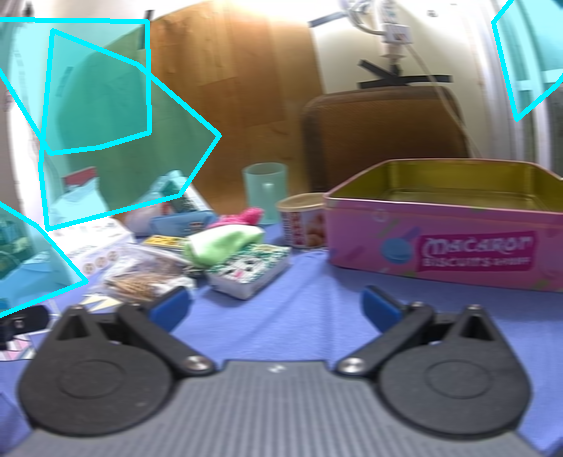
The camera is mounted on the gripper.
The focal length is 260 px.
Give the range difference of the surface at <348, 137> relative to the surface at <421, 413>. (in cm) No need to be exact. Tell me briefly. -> by 45 cm
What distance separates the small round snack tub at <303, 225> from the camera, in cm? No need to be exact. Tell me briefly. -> Somewhere near 32 cm.
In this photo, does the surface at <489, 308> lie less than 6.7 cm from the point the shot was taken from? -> No
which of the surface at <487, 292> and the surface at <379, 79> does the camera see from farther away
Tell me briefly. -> The surface at <379, 79>.
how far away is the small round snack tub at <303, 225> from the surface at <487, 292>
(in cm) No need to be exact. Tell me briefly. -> 22 cm or so.
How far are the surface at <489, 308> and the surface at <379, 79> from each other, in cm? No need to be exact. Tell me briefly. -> Somewhere around 50 cm.
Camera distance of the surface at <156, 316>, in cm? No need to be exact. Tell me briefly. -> About 9 cm from the camera.
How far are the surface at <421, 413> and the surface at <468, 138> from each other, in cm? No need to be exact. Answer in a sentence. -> My estimate is 54 cm.
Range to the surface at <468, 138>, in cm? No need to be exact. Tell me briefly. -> About 39 cm from the camera.
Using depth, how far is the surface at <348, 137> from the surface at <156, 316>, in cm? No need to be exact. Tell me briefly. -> About 49 cm.
